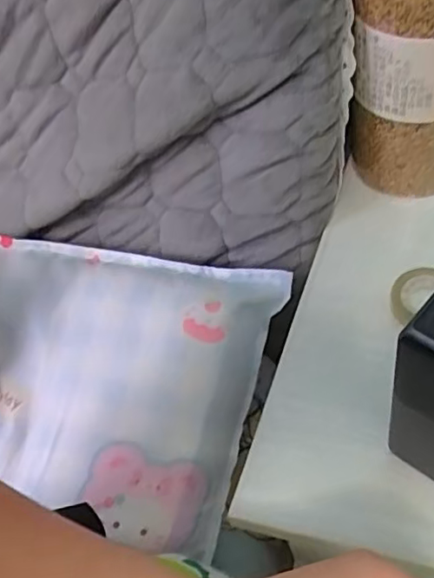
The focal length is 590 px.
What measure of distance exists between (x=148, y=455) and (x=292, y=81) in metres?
0.275

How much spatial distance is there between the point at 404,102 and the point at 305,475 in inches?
10.29

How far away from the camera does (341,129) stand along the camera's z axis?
0.437m

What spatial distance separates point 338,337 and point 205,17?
0.704 feet

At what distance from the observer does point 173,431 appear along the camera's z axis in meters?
0.435

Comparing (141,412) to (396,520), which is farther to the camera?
(141,412)

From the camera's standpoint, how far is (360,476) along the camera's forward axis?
33.9 centimetres

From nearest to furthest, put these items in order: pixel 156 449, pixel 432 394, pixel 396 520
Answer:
pixel 432 394 < pixel 396 520 < pixel 156 449

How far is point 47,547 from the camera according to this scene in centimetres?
25.7

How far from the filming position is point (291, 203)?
454 mm

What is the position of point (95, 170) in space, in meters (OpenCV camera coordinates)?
(-0.089, -0.087, 0.484)

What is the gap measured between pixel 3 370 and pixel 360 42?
36.3 cm

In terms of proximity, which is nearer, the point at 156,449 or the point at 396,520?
the point at 396,520

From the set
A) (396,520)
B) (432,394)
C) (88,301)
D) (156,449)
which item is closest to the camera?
(432,394)

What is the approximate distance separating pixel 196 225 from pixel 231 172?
57mm

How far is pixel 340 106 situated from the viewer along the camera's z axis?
42.3 centimetres

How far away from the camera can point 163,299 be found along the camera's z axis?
1.537ft

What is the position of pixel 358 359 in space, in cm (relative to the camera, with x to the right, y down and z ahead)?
(9.5, 4.8, 39.0)

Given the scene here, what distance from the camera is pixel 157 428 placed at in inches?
17.16

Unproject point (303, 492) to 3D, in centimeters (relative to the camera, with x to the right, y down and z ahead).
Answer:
(5.1, 12.3, 34.1)

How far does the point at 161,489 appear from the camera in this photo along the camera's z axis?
0.425 meters

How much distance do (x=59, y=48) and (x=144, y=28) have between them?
7.3 centimetres

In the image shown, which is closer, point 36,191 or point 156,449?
point 156,449
